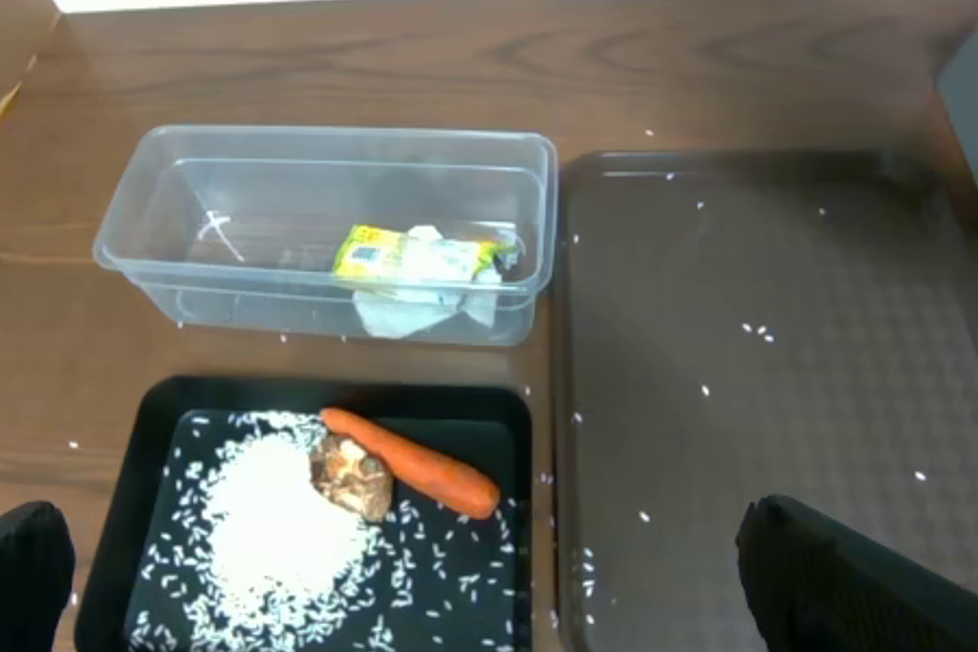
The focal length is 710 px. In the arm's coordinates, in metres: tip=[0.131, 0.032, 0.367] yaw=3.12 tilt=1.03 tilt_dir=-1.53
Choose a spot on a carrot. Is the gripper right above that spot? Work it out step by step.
Carrot: at (424, 468)
Going straight down, the gripper lands: below the image
Gap right in the image ~ -0.024 m
Gap up in the image ~ 0.124 m
Image right, in the arm's axes = (cos(yaw), sin(yaw)) = (cos(3.12), sin(3.12)) = (-1.000, 0.022)
Image up, in the arm's axes = (-sin(yaw), cos(yaw)) = (-0.022, -1.000)
Move = gap right * image right + gap up * image up = -0.024 * (-1.000, 0.022) + 0.124 * (-0.022, -1.000) = (0.021, -0.125) m
New position = tip + move = (0.131, 0.032) + (0.021, -0.125) = (0.152, -0.093) m
Distance to move = sqrt(0.021**2 + (-0.125)**2) = 0.127 m
Lined up (within 0.02 m)? 0.127 >= 0.02, so no
